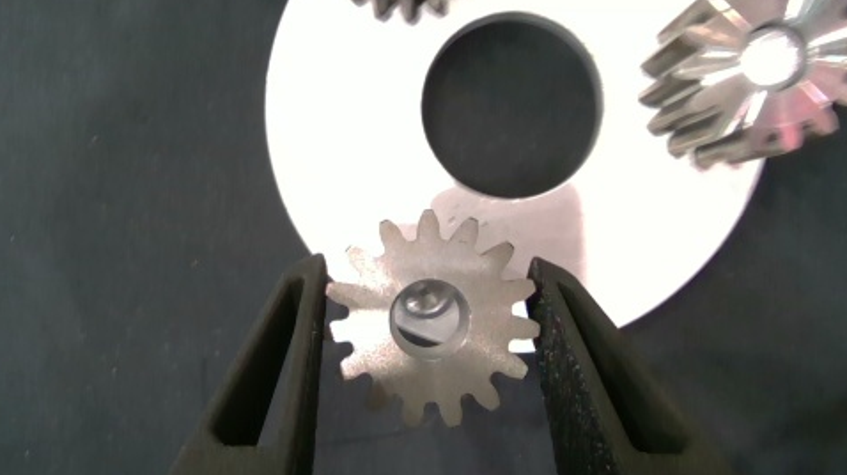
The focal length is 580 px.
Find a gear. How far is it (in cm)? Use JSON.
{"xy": [431, 327], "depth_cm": 11.3}
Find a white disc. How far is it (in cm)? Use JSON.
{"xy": [635, 222], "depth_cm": 16.5}
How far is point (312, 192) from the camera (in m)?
0.168
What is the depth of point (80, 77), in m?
0.175
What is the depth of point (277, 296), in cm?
10.4
